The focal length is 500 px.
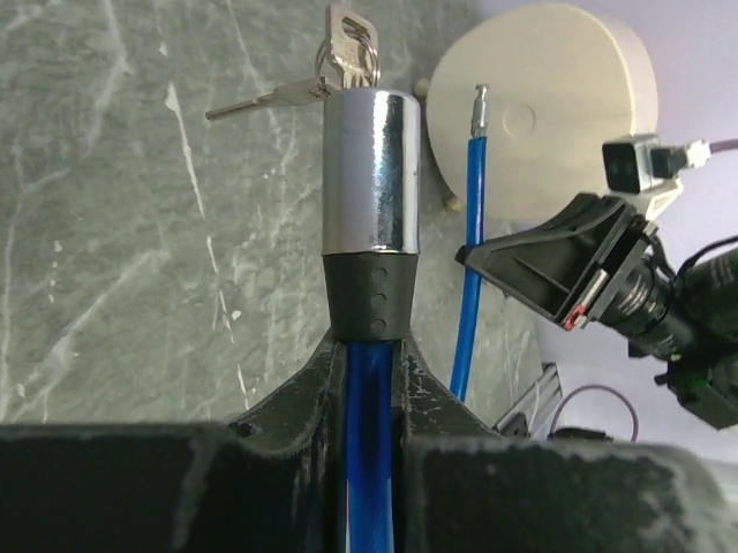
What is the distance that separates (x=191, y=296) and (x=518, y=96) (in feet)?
1.315

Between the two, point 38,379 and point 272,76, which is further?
point 272,76

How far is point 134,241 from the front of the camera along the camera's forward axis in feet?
1.104

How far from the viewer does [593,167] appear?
51.8 cm

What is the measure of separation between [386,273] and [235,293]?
0.960 feet

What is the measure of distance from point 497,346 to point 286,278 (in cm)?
41.4

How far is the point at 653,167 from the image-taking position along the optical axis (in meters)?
0.355

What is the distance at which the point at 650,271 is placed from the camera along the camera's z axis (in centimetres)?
35.8

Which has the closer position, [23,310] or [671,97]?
[23,310]

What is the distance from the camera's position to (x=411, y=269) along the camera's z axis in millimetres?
125

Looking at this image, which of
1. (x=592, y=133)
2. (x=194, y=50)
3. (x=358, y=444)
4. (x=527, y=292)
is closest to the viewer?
(x=358, y=444)

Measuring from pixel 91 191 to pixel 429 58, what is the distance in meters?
0.507

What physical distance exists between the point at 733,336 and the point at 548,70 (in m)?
0.317

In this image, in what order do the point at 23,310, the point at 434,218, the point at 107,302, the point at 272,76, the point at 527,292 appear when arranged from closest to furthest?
1. the point at 23,310
2. the point at 107,302
3. the point at 527,292
4. the point at 272,76
5. the point at 434,218

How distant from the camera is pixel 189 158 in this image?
375 millimetres

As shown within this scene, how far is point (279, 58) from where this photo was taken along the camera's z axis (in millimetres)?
458

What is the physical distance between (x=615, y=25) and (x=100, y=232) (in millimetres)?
514

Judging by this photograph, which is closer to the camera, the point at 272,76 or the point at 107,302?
the point at 107,302

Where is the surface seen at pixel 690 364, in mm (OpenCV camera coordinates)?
(258, 71, 382)

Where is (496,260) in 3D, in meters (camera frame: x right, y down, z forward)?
(0.090, -0.011, 0.346)

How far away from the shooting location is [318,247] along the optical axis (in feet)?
1.538

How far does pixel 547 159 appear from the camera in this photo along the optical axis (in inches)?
21.40

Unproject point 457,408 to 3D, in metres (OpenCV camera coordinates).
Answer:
(0.016, 0.023, 0.087)
